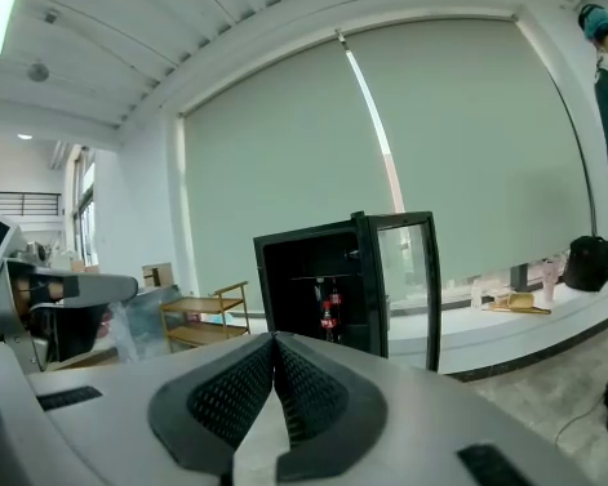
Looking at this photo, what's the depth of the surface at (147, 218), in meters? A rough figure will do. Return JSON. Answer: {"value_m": 1.61}
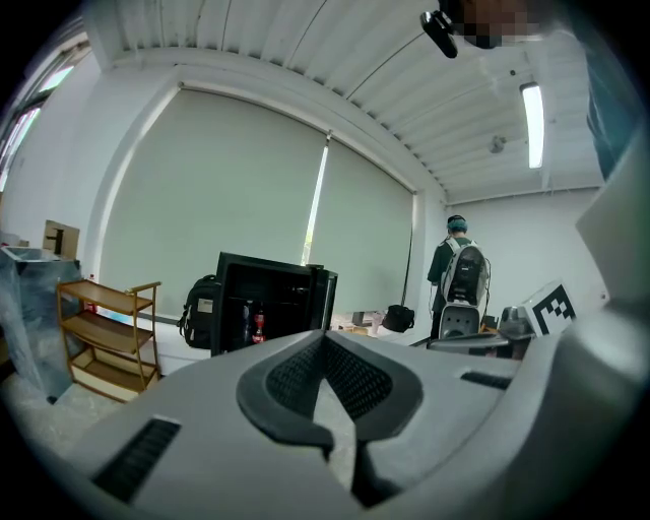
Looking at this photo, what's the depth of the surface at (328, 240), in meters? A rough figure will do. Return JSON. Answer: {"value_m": 1.54}
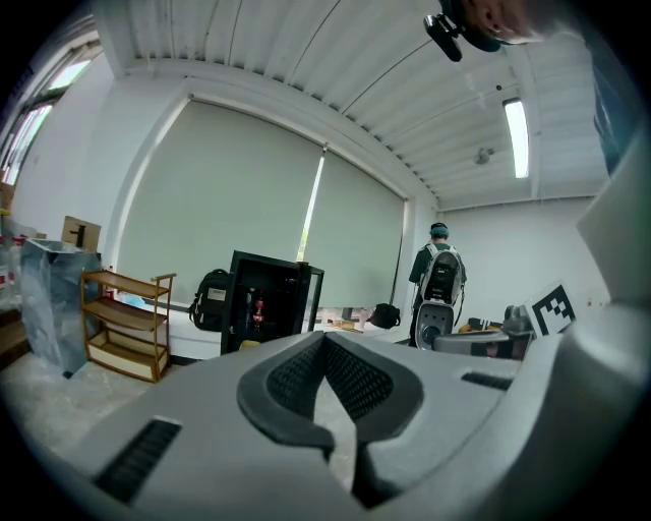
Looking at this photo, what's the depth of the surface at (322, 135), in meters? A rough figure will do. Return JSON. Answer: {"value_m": 1.63}
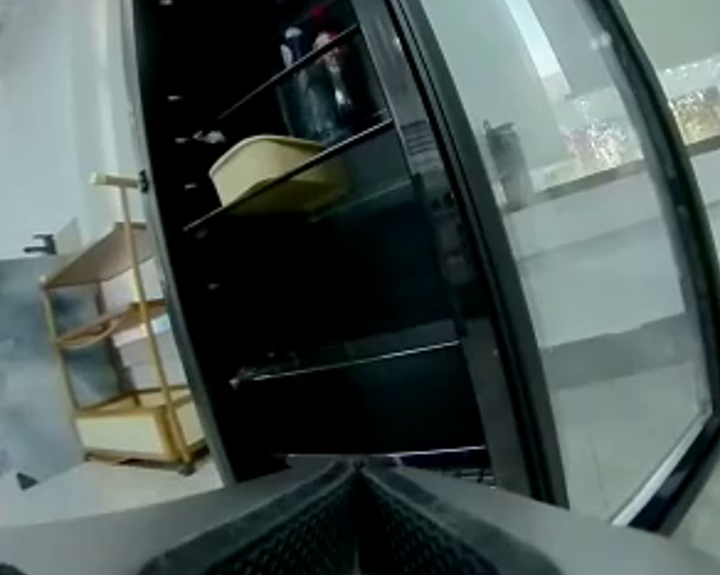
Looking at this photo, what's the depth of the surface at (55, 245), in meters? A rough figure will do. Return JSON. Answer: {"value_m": 1.44}
